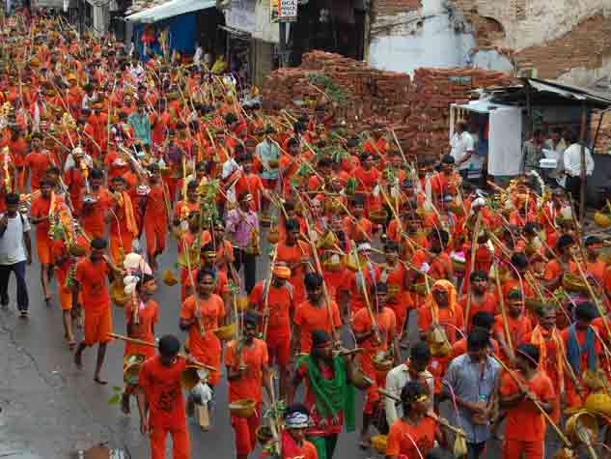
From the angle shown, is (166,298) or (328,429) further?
(166,298)

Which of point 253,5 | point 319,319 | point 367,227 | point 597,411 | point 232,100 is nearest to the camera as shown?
point 597,411

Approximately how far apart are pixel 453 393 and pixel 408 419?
94 centimetres

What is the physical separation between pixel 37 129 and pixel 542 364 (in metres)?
10.5

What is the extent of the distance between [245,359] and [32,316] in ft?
16.0

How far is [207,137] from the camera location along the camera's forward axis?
17266mm

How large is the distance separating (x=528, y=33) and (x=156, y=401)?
51.6ft

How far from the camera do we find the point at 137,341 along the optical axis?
791cm

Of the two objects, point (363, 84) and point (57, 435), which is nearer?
point (57, 435)

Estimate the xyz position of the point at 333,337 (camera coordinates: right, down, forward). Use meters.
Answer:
(0.21, 0.82, 8.93)

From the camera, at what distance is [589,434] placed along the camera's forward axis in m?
6.99

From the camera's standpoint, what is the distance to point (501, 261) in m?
10.5

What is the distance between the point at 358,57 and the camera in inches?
1039

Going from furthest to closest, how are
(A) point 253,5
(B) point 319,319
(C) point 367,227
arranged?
(A) point 253,5, (C) point 367,227, (B) point 319,319

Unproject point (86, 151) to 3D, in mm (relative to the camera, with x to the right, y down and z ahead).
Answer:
(-3277, -1169, 17656)

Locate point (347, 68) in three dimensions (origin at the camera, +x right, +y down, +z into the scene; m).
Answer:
(0.79, -2.99, 21.89)

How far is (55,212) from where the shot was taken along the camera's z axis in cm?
1198

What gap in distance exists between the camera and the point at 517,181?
13.8 metres

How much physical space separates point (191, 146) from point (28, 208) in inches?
111

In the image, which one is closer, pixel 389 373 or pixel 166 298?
pixel 389 373

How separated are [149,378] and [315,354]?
114 centimetres

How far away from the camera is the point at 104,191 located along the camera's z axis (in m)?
13.0

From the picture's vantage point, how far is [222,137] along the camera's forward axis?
55.5 feet
